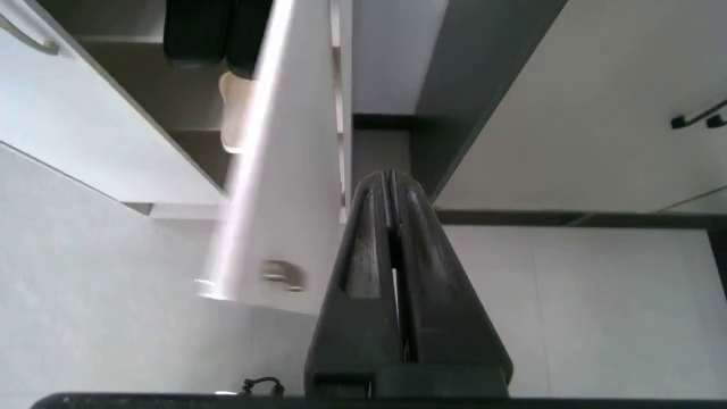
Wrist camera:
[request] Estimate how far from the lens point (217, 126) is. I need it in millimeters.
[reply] about 651 mm
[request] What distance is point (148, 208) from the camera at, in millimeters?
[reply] about 982 mm
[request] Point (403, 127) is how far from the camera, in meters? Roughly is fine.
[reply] about 1.11 m
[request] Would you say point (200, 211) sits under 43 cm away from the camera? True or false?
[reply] false
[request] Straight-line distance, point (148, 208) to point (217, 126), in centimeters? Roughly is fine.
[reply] about 48 cm
